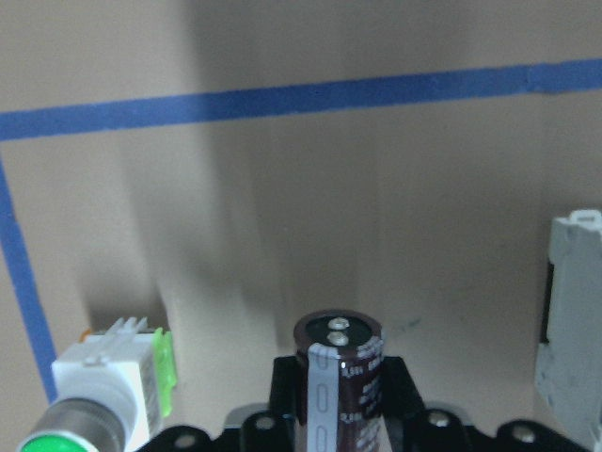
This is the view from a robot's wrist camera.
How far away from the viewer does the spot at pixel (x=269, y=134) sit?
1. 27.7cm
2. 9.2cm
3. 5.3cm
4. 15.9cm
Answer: 4
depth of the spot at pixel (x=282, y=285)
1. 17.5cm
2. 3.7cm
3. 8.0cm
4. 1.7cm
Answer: 1
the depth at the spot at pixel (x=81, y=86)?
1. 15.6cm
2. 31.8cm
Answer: 1
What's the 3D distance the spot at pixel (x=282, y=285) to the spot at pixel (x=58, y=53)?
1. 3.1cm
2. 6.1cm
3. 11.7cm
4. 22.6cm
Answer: 3
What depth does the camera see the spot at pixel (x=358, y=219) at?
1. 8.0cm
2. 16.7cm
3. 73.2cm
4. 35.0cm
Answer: 2
